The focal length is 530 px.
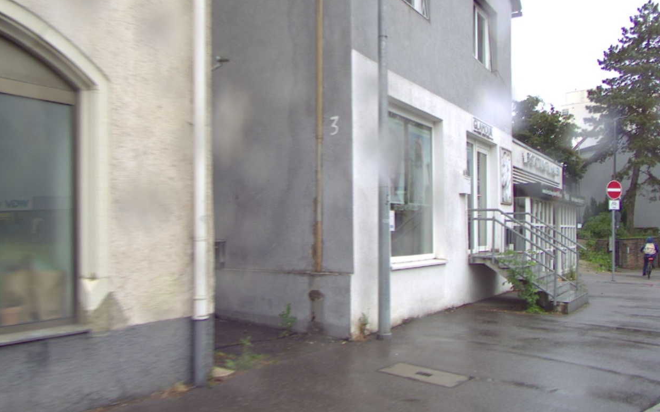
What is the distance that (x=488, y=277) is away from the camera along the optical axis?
11396mm

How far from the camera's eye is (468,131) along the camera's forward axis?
11.0m

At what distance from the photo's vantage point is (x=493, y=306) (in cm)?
987

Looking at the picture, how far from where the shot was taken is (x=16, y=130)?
12.0ft

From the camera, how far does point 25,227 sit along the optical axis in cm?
406

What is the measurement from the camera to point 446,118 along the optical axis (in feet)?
31.5

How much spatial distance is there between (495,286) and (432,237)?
3.00 meters

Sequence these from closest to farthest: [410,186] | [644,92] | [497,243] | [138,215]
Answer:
[138,215] < [410,186] < [497,243] < [644,92]

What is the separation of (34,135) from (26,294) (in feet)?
3.85

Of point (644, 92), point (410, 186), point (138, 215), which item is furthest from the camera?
point (644, 92)

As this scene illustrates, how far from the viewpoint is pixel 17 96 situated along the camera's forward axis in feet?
12.1

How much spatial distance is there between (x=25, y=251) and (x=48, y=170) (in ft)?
2.17

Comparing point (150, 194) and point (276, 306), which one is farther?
point (276, 306)

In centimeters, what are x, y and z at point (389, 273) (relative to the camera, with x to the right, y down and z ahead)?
(75, 83, 680)

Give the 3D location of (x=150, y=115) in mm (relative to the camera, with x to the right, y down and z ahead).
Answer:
(-1514, -734, 4349)

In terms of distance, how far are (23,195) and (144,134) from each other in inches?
41.6

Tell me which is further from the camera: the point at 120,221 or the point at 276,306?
the point at 276,306

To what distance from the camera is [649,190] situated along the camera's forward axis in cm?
4533

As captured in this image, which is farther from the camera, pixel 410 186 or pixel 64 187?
pixel 410 186

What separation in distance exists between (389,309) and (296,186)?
213 centimetres

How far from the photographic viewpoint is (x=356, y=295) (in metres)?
6.71

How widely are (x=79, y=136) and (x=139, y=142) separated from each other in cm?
47

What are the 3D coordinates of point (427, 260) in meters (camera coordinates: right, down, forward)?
(1.63, 0.90, 9.03)
